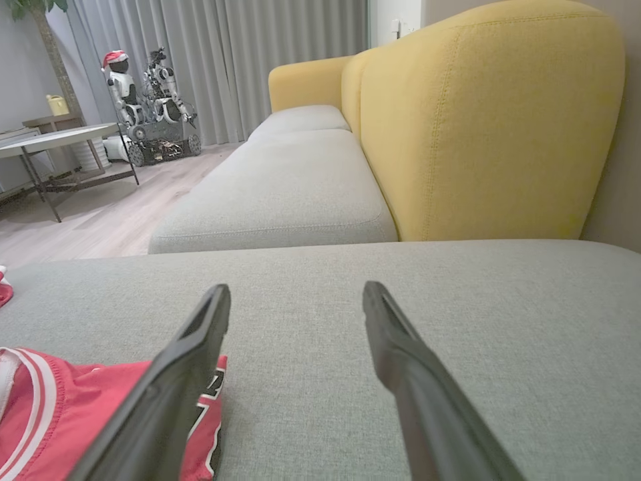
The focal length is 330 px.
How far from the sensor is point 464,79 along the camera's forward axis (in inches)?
20.70

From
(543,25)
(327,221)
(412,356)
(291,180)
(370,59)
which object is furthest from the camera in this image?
(370,59)

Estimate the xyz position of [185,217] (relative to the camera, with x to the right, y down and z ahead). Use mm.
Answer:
(-311, -53, 742)

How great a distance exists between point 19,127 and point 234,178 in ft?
9.146

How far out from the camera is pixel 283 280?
0.411m

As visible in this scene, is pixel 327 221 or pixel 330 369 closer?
pixel 330 369

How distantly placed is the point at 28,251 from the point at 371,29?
10.362 feet

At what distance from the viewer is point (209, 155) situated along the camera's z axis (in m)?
3.288

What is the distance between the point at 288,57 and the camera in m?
3.500

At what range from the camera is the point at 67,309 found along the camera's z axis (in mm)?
391

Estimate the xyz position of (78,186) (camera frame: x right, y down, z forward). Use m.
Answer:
(-1.674, -0.378, 2.157)

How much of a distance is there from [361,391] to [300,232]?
0.451 m

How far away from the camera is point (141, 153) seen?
3141mm

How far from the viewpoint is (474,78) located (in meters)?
0.520

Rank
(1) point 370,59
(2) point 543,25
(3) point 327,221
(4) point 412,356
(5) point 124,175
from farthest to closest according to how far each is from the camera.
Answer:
1. (5) point 124,175
2. (1) point 370,59
3. (3) point 327,221
4. (2) point 543,25
5. (4) point 412,356

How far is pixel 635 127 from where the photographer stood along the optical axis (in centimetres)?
52.0

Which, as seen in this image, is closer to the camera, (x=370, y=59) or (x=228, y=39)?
(x=370, y=59)

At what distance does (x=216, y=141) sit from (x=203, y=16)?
1.204 meters

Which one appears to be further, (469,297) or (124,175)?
(124,175)

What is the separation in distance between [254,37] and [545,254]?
12.288 feet

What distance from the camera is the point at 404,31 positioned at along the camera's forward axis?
196.5 centimetres

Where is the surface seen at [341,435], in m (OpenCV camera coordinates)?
(0.016, 0.142, 0.230)

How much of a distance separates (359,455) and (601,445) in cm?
16.2
